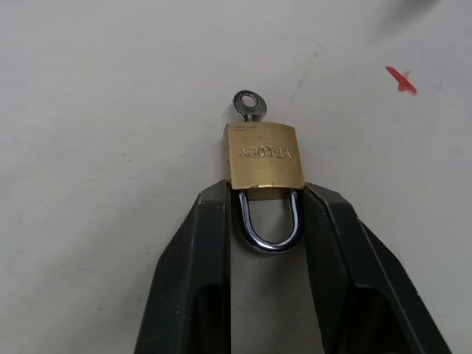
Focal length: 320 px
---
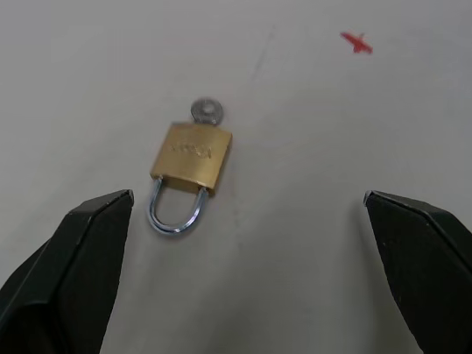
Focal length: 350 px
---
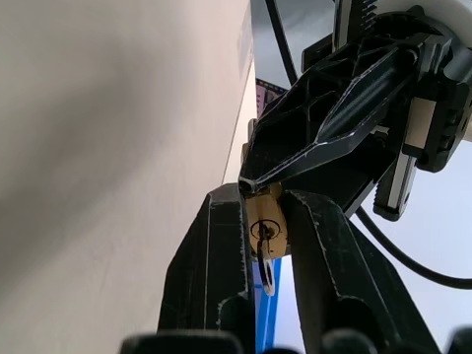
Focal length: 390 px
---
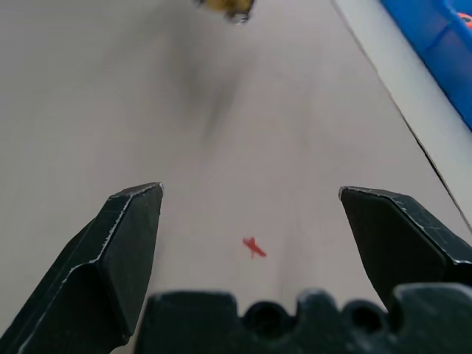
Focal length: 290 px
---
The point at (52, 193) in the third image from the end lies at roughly 0.117 m from the camera.
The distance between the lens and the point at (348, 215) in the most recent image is 0.098 m.
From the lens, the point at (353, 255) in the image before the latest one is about 0.070 m away.
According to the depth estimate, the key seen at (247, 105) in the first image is 0.109 m from the camera.
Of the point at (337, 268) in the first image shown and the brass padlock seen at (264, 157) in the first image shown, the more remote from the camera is the brass padlock seen at (264, 157) in the first image shown.
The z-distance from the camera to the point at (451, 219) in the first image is 0.100 m.
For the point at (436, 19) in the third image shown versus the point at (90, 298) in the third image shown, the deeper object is the point at (90, 298) in the third image shown.
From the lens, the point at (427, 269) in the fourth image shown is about 0.062 m away.
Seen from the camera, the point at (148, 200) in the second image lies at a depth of 0.113 m.
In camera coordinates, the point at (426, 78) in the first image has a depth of 0.125 m.
